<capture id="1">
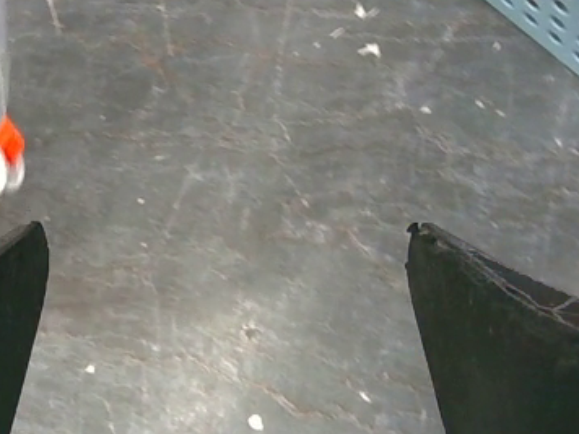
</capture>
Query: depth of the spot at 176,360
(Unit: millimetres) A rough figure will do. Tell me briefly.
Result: Roughly 338 millimeters.
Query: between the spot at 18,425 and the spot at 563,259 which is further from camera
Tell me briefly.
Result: The spot at 18,425 is further.
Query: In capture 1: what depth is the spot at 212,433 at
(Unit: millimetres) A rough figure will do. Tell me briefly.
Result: About 325 millimeters from the camera.
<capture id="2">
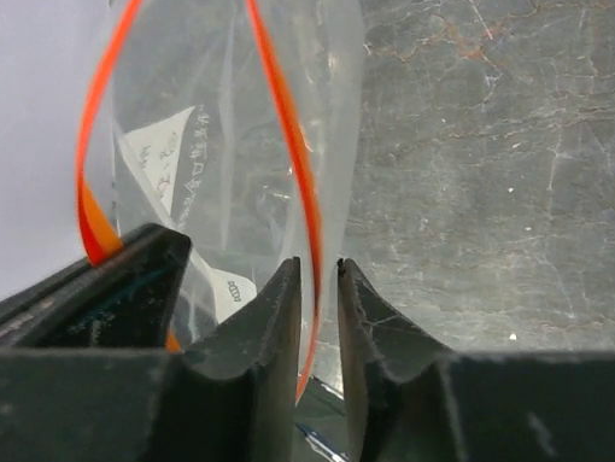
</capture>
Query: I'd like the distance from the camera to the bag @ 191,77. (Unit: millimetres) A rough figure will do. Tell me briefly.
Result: Roughly 482 millimeters.
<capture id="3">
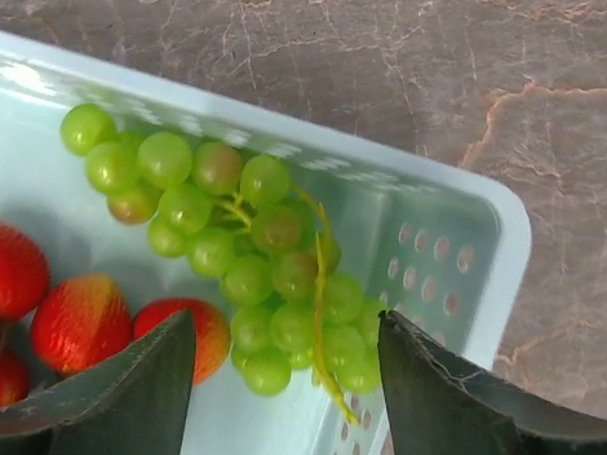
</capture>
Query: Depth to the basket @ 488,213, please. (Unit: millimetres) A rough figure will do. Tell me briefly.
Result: The basket @ 488,213 sits about 147 millimeters away.
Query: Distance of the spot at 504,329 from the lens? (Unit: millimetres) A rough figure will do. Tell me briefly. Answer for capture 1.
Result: About 101 millimeters from the camera.
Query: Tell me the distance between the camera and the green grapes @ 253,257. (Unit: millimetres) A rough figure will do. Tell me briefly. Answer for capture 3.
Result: Roughly 184 millimeters from the viewpoint.
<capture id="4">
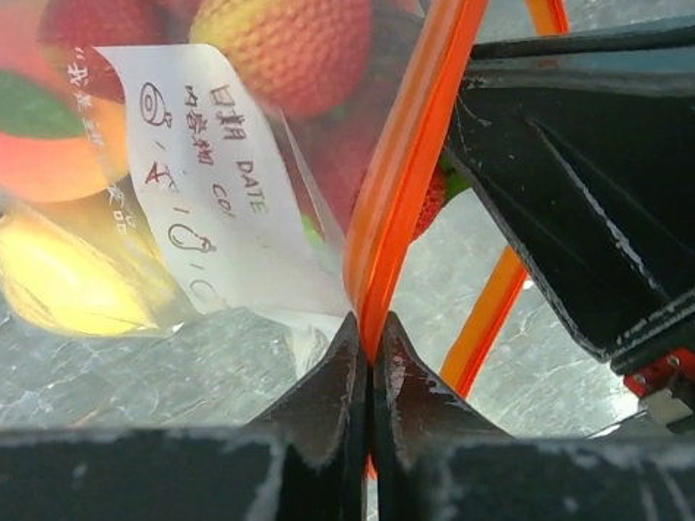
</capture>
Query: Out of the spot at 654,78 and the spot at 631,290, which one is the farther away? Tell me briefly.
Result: That's the spot at 631,290.
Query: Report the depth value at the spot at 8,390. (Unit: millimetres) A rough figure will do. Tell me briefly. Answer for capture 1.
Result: Roughly 123 millimeters.
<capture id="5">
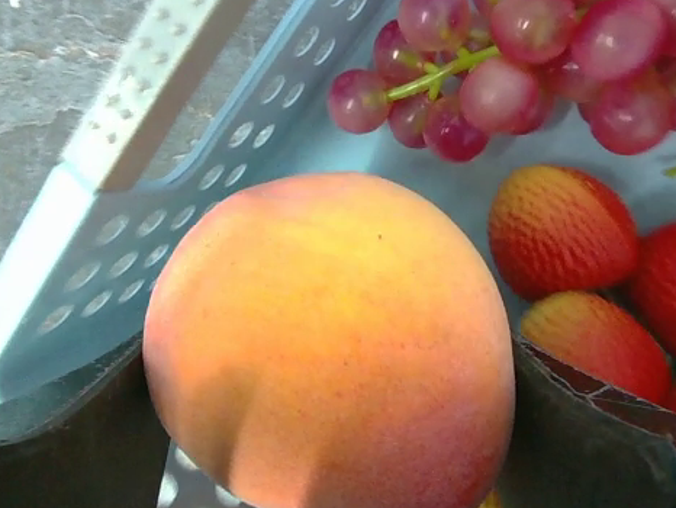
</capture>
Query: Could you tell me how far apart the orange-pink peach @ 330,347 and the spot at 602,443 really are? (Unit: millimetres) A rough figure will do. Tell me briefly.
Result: About 42 millimeters.
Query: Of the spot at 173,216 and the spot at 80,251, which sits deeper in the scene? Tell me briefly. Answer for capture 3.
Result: I'd go with the spot at 80,251.
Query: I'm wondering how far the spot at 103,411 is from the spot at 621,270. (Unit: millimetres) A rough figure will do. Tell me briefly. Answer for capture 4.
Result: Looks like 328 millimeters.
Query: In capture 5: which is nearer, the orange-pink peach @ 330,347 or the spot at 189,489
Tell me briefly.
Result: It's the orange-pink peach @ 330,347.
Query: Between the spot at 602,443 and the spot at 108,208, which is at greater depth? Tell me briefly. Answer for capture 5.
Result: the spot at 108,208
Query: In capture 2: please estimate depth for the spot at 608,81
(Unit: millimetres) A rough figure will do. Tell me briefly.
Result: Close to 239 millimeters.
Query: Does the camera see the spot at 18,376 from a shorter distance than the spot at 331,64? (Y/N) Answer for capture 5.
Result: Y
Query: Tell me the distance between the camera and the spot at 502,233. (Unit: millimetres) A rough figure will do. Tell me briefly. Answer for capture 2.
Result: Maybe 295 millimeters.
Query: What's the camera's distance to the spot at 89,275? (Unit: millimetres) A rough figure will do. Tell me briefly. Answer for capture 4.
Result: It's about 227 millimeters away.
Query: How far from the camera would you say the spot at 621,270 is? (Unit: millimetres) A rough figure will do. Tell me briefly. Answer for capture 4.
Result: About 114 millimeters from the camera.
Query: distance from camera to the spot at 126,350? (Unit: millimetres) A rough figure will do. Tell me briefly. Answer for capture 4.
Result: 345 millimeters from the camera.
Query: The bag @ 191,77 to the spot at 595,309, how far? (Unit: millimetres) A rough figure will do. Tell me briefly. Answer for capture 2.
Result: ~412 millimeters
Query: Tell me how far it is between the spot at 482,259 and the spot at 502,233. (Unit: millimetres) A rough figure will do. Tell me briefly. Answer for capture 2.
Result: About 23 millimeters apart.
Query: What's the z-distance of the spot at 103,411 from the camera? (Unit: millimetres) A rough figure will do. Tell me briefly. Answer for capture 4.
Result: It's roughly 355 millimeters from the lens.
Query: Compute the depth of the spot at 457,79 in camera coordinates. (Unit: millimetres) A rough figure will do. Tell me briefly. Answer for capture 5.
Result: 150 millimeters from the camera.
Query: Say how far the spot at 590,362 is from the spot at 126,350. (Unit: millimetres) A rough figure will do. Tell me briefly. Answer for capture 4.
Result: Roughly 324 millimeters in a straight line.
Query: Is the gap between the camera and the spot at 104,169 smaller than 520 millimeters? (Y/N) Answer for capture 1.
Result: Y
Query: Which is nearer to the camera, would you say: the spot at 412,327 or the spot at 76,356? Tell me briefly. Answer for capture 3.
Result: The spot at 412,327 is nearer.
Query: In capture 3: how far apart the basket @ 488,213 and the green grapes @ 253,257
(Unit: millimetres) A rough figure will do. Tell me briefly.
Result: ~82 millimeters
